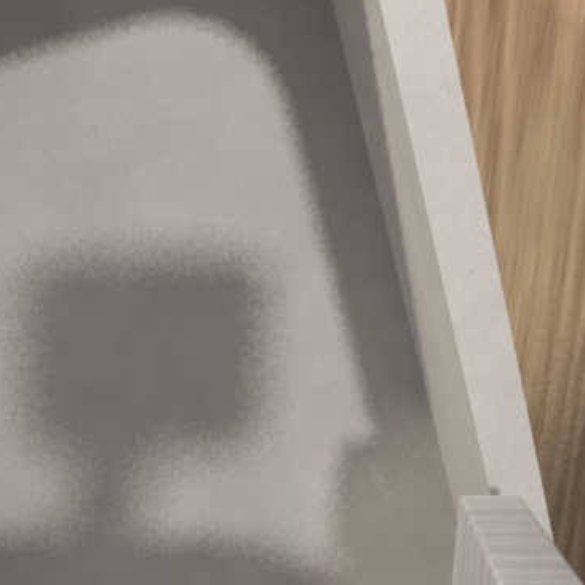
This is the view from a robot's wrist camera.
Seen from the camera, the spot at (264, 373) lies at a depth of 20.5 cm.
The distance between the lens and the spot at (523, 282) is 20.2 cm.
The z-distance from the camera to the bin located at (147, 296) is 19.8 cm.
